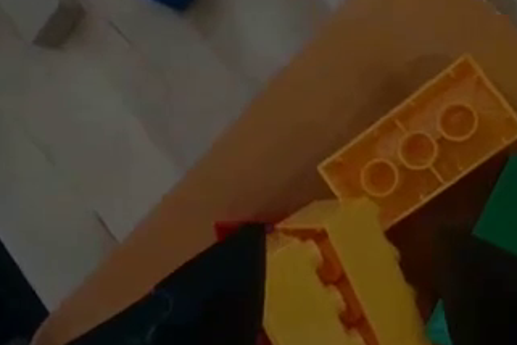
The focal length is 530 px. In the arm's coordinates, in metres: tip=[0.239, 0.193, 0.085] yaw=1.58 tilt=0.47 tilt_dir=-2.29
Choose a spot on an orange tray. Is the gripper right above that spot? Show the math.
Orange tray: pixel (400, 54)
Where the gripper would land: (415, 196)
Gap right in the image ≈ -0.011 m
Gap up in the image ≈ 0.051 m
Image right, in the arm's axes = (cos(yaw), sin(yaw)) = (cos(1.58), sin(1.58)) = (-0.009, 1.000)
Image up, in the arm's axes = (-sin(yaw), cos(yaw)) = (-1.000, -0.009)
Move = gap right × image right + gap up × image up = -0.011 × (-0.009, 1.000) + 0.051 × (-1.000, -0.009) = (-0.051, -0.011) m
New position = tip + move = (0.239, 0.193) + (-0.051, -0.011) = (0.188, 0.182) m
Length of the move = √((-0.051)² + (-0.011)²) = 0.052 m
Lined up (within 0.02 m)? 0.052 ≥ 0.02, so no
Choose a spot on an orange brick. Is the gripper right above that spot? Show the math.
Orange brick: pixel (424, 141)
Where the gripper would land: (415, 196)
Gap right in the image ≈ 0.002 m
Gap up in the image ≈ 0.019 m
Image right, in the arm's axes = (cos(yaw), sin(yaw)) = (cos(1.58), sin(1.58)) = (-0.009, 1.000)
Image up, in the arm's axes = (-sin(yaw), cos(yaw)) = (-1.000, -0.009)
Move = gap right × image right + gap up × image up = 0.002 × (-0.009, 1.000) + 0.019 × (-1.000, -0.009) = (-0.019, 0.002) m
New position = tip + move = (0.239, 0.193) + (-0.019, 0.002) = (0.220, 0.195) m
Length of the move = √((-0.019)² + 0.002²) = 0.019 m
Lined up (within 0.02 m)? 0.019 < 0.02, so yes
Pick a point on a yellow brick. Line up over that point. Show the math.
Yellow brick: pixel (316, 332)
Where the gripper would land: (415, 196)
Gap right in the image ≈ -0.023 m
Gap up in the image ≈ -0.038 m
Image right, in the arm's axes = (cos(yaw), sin(yaw)) = (cos(1.58), sin(1.58)) = (-0.009, 1.000)
Image up, in the arm's axes = (-sin(yaw), cos(yaw)) = (-1.000, -0.009)
Move = gap right × image right + gap up × image up = -0.023 × (-0.009, 1.000) + (-0.038) × (-1.000, -0.009) = (0.038, -0.023) m
New position = tip + move = (0.239, 0.193) + (0.038, -0.023) = (0.277, 0.170) m
Length of the move = √(0.038² + (-0.023)²) = 0.044 m
Lined up before the move (within 0.02 m)? 0.044 ≥ 0.02, so no
